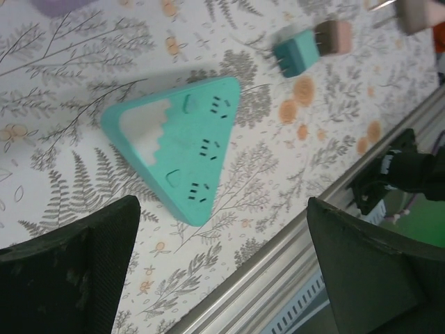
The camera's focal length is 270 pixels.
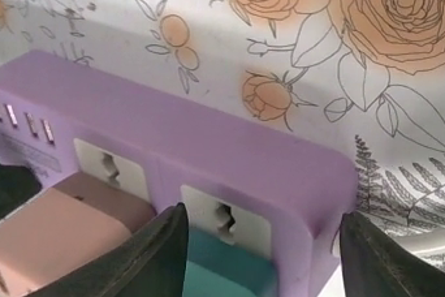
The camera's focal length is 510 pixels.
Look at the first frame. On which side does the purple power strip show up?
left

